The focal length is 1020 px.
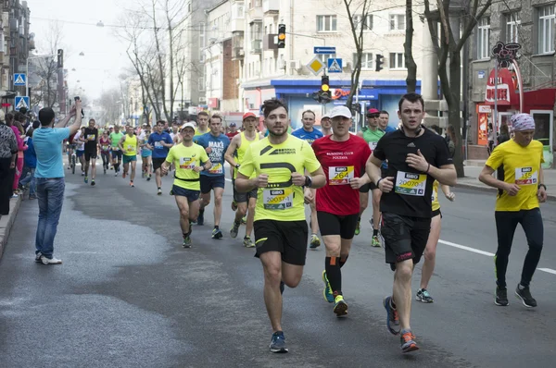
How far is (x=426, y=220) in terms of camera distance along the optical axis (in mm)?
7453

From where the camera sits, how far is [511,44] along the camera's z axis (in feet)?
94.8

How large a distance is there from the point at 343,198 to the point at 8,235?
7822mm

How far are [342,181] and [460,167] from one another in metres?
22.8

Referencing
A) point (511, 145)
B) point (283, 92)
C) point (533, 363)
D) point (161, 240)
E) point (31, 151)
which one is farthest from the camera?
point (283, 92)

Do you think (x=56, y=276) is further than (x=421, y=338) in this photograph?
Yes

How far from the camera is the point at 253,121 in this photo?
44.7 ft

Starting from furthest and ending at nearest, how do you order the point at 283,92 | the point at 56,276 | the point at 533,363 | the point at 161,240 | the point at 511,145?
the point at 283,92 > the point at 161,240 > the point at 56,276 > the point at 511,145 > the point at 533,363

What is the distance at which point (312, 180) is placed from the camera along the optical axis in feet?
24.8

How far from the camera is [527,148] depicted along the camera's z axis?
901 cm

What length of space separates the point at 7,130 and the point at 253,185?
8.59 meters

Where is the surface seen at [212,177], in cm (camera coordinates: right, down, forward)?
(-96, -9, 1501)

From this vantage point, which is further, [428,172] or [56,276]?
[56,276]

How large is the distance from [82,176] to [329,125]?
2320 cm

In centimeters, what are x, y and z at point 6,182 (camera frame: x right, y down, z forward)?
(-413, -2, 1555)

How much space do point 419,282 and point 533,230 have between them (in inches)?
67.1

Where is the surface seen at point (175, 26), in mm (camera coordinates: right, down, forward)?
(-7483, -11546, 74750)

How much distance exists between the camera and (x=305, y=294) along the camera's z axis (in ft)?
31.6

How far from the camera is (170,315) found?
8.55m

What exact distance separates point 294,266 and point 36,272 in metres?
4.84

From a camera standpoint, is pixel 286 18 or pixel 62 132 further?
pixel 286 18

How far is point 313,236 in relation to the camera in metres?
13.5

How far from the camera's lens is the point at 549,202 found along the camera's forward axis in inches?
909
